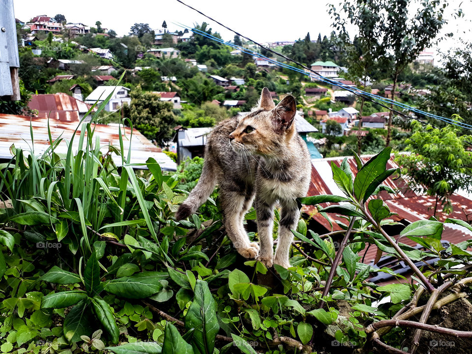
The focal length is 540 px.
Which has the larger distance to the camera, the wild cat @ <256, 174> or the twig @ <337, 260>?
wild cat
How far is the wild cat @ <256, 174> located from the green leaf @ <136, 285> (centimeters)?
30.4
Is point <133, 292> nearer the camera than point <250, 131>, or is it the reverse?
point <133, 292>
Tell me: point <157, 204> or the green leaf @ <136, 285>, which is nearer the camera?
green leaf @ <136, 285>
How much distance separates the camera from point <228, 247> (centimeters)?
99.3
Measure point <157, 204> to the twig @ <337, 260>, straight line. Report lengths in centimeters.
33.3
